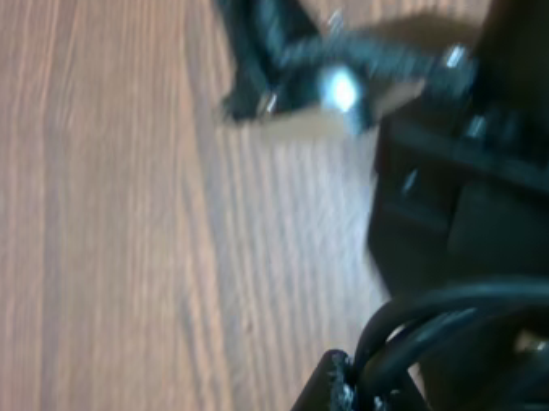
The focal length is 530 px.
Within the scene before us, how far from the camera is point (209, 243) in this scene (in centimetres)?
31.7

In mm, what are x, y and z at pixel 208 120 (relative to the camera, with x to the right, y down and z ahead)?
(-38, -51, 328)

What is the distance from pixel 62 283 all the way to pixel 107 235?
0.138 feet

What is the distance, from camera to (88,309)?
0.343 m

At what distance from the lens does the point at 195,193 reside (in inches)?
12.78

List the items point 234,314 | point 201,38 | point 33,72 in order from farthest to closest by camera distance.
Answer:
point 33,72, point 201,38, point 234,314

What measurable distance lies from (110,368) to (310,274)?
0.439ft

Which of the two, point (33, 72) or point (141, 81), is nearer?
point (141, 81)

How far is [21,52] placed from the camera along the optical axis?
1.280 feet

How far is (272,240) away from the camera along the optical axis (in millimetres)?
302

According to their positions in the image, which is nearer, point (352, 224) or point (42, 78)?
point (352, 224)

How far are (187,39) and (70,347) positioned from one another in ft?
0.658

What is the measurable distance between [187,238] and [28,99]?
15.5 cm

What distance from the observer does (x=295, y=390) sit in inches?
11.25

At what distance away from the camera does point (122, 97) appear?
354 mm

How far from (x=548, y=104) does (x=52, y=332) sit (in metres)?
0.329

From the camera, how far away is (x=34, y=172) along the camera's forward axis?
37.2cm

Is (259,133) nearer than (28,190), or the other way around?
(259,133)

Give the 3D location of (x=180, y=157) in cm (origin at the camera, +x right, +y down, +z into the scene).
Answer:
(-5.5, -2.9, 33.2)

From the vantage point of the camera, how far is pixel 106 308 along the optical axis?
0.338 meters

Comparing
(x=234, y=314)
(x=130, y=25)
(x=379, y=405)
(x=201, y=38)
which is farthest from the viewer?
(x=130, y=25)

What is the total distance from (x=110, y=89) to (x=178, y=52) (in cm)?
5.1

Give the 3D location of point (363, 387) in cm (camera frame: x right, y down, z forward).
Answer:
(1.4, 2.8, 8.0)
